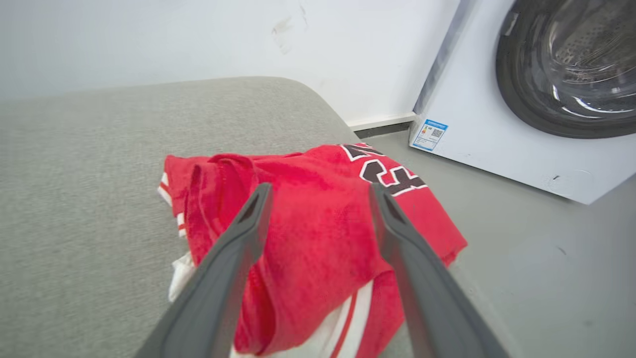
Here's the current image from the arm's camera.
[request] Quick one: the white washing machine at (537, 95) nearer the lens than the garment at (318, 233)? Write 1 for yes and 0 for no.
[reply] 0
[request] Depth reading at the surface at (419, 241)? Round it.
[reply] about 8 centimeters
[request] what's the real distance the white washing machine at (537, 95) to the garment at (318, 233)
Round it.
[reply] about 79 centimeters
[request] Camera-to-surface at (88, 159) range? Round it.
[reply] about 21 centimeters
[request] Judging by depth only, is the surface at (392, 128) nearer to the viewer than the surface at (219, 107)? Write 1 for yes and 0 for no.
[reply] 0
[request] Please report the distance between the lens and the surface at (431, 16). Round it.
[reply] about 63 centimeters
[request] closer to camera: the surface at (84, 319) or the surface at (386, 50)?
[reply] the surface at (84, 319)
